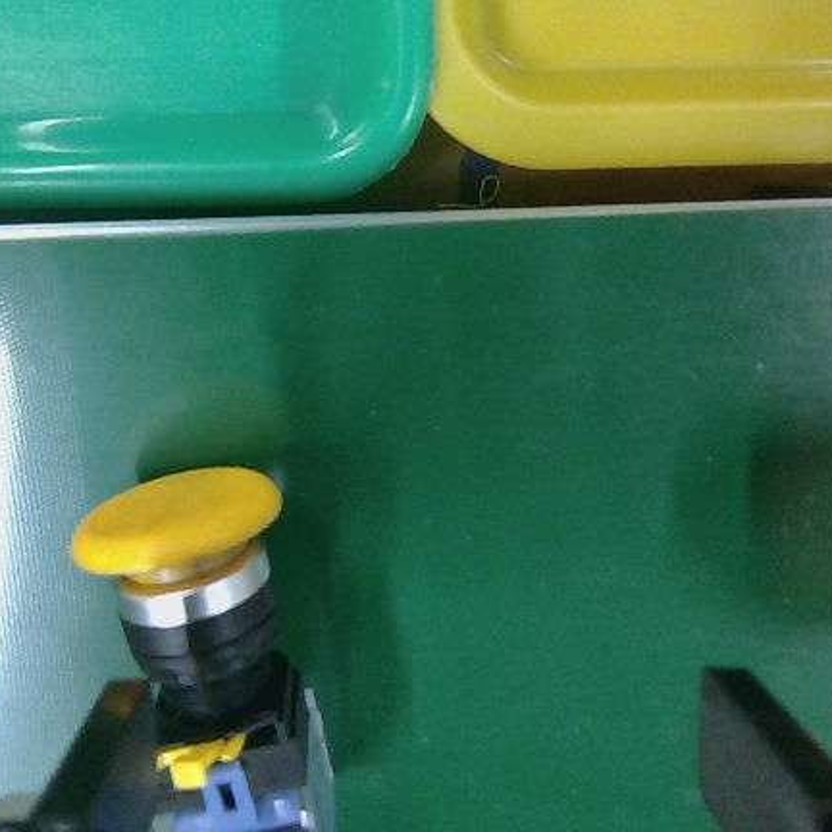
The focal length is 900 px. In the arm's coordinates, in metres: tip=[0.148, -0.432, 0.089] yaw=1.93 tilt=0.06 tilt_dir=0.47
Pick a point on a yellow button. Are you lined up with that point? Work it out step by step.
Yellow button: at (182, 519)
Spot straight below the gripper: (409, 615)
Gap right in the picture ≈ -0.042 m
Gap up in the picture ≈ 0.031 m
Picture right, in the arm's axes = (cos(yaw), sin(yaw)) = (cos(1.93), sin(1.93)) = (-0.352, 0.936)
Picture up, in the arm's axes = (-sin(yaw), cos(yaw)) = (-0.936, -0.352)
Move = gap right × picture right + gap up × picture up = -0.042 × (-0.352, 0.936) + 0.031 × (-0.936, -0.352) = (-0.014, -0.050) m
Goal = tip + move = (0.148, -0.432) + (-0.014, -0.050) = (0.134, -0.482) m
Length of the move = √((-0.014)² + (-0.050)²) = 0.052 m
Lined up (within 0.02 m)? 0.052 ≥ 0.02, so no
